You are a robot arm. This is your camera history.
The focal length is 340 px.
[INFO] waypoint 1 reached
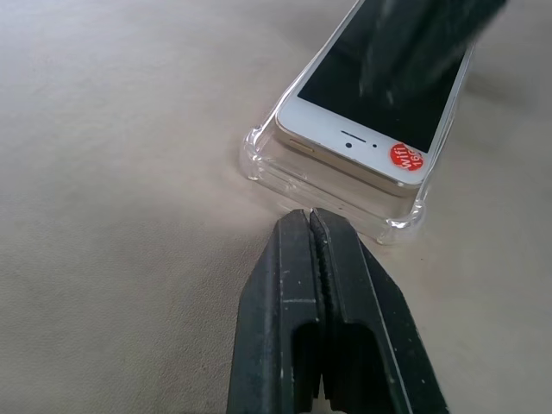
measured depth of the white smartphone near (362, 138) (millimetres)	112
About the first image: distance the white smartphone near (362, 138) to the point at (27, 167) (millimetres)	115
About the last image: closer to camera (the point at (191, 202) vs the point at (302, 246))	point at (302, 246)
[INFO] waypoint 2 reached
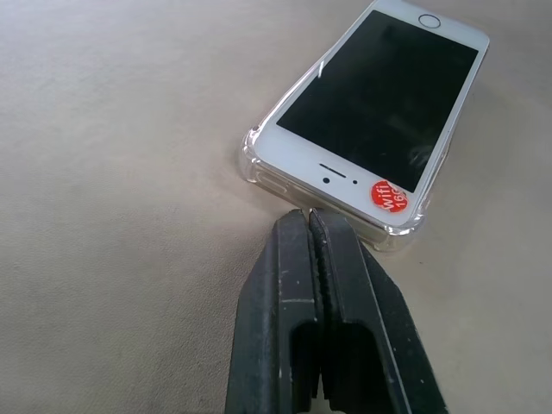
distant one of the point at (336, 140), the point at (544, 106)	point at (544, 106)
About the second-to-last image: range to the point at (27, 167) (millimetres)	116
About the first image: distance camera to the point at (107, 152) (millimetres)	122
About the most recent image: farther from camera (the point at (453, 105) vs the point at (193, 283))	point at (453, 105)
